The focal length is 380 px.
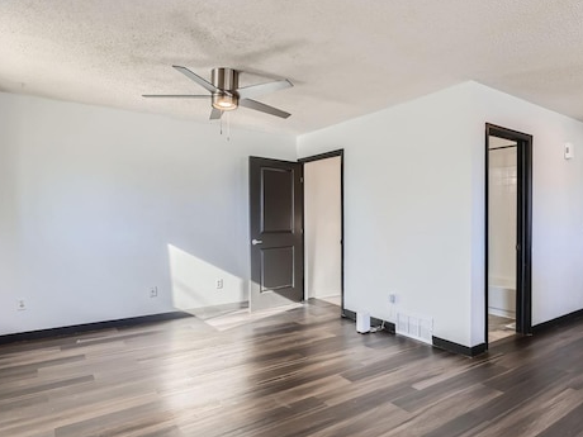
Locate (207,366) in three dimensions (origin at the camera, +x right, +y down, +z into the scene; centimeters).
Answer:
(-71, 127, 327)

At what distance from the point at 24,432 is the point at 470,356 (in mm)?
3349

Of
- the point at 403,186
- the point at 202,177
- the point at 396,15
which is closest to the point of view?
the point at 396,15

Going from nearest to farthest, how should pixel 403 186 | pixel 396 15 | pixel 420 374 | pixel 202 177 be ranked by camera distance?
1. pixel 396 15
2. pixel 420 374
3. pixel 403 186
4. pixel 202 177

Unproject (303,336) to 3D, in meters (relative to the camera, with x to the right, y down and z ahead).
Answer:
(0.13, 1.27, 4.09)

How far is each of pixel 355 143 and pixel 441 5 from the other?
2574 millimetres

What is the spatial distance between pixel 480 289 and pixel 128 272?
3830 millimetres

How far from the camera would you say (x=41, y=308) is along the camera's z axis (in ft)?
13.6

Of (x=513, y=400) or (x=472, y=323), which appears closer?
(x=513, y=400)

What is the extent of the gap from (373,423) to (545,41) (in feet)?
9.16

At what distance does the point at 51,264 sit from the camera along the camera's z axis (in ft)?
13.7

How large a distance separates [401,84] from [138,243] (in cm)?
342

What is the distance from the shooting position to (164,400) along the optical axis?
2677mm

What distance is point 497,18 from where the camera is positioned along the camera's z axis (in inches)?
90.3

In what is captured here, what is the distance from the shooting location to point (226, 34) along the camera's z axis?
2.60 meters

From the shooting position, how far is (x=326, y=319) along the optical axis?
4.75 metres

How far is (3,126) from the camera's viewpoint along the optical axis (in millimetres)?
3978

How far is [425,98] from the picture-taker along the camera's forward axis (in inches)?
149

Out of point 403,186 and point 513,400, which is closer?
point 513,400

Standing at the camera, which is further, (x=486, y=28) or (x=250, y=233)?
(x=250, y=233)

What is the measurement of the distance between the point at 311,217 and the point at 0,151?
391 centimetres

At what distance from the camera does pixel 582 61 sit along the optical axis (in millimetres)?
2906

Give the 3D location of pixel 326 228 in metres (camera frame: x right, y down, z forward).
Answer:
(0.57, 0.17, 6.16)
